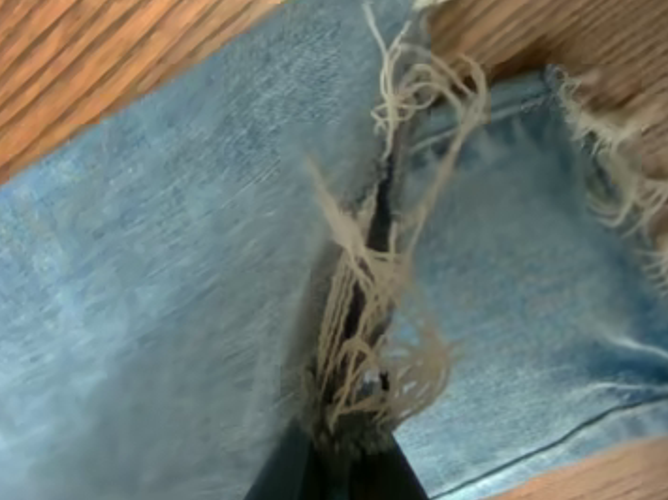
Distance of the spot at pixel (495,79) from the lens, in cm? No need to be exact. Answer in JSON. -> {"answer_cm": 16}
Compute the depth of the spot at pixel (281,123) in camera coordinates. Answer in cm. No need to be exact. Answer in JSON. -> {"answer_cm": 19}
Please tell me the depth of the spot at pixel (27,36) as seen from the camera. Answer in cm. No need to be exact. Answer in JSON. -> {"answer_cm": 19}
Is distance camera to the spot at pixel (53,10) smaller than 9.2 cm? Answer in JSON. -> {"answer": false}
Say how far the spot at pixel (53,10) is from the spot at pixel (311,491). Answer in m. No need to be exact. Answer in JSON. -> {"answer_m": 0.18}
